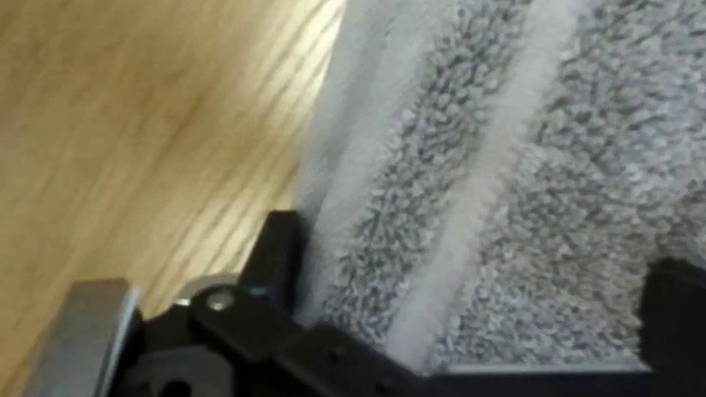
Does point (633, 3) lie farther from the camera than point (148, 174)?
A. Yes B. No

B.

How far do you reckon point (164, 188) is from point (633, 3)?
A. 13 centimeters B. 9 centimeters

A.

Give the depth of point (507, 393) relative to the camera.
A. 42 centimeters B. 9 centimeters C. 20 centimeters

B.

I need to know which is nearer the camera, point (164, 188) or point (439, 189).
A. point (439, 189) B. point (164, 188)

A.

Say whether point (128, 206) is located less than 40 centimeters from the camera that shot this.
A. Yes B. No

A.

